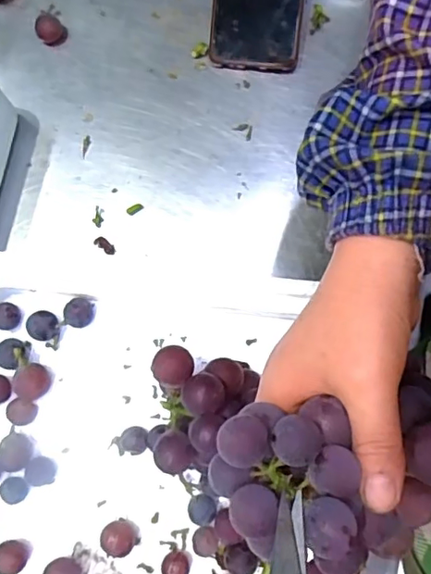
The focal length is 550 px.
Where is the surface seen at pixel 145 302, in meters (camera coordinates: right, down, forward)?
(-0.055, 0.012, 0.436)

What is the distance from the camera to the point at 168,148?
0.475 metres

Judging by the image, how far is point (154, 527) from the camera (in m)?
0.406

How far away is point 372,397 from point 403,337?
1.21 inches

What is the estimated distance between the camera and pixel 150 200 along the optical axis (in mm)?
463

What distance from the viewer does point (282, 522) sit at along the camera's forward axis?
0.724 feet

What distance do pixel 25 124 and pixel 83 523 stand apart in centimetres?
33.0

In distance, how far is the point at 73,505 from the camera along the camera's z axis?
41.2 centimetres

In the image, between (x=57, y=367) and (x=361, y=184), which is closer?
(x=361, y=184)

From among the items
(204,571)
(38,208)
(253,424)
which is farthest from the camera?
(38,208)

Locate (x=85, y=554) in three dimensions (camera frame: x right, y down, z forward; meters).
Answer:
(-0.095, 0.195, 0.400)

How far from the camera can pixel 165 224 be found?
0.459m

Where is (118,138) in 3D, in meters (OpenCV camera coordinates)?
(-0.084, -0.128, 0.477)

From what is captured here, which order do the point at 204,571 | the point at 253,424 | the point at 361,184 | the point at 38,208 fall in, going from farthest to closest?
the point at 38,208 > the point at 204,571 > the point at 361,184 > the point at 253,424

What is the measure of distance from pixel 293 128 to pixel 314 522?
0.341m

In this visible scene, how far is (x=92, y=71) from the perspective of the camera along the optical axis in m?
0.487

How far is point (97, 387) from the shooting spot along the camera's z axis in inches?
16.61

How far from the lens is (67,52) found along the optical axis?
0.489 meters

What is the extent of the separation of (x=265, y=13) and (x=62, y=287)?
286 mm

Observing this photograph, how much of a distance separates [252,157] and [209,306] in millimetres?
135

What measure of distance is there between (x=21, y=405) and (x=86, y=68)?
11.50 inches

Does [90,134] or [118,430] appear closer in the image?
[118,430]

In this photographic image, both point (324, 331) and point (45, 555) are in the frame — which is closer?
point (324, 331)
